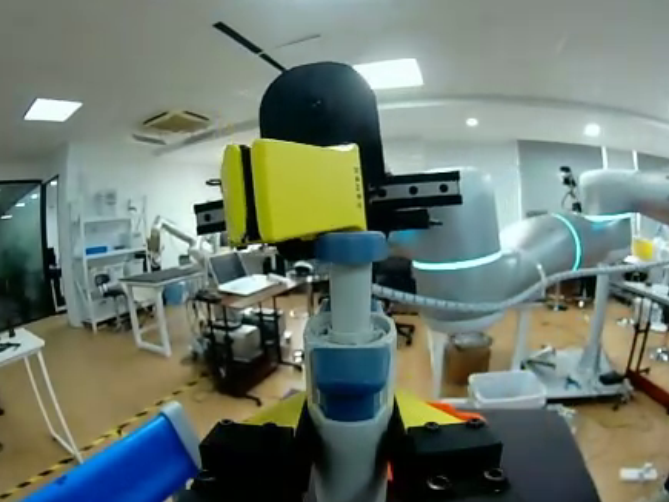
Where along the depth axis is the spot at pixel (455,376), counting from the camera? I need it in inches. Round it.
Approx. 83 in.
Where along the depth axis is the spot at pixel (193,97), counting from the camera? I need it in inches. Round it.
Approx. 120 in.
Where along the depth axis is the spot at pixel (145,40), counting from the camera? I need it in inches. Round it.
Approx. 69 in.
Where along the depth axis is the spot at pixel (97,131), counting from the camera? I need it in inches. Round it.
Approx. 131 in.
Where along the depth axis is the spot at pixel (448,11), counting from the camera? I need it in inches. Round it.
Approx. 66 in.
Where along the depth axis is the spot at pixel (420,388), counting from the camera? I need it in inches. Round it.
Approx. 83 in.
